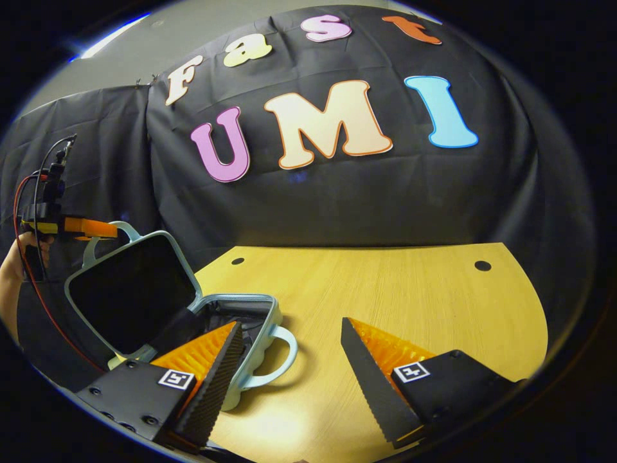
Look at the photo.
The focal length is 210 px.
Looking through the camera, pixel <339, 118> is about 56.7 centimeters away.
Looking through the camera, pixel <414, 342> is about 30.2 centimeters away.
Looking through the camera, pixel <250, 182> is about 72.9 centimeters away.
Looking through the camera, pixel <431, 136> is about 50.1 centimeters away.
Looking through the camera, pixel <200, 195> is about 81.2 centimeters away.
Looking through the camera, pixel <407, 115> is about 50.4 centimeters away.
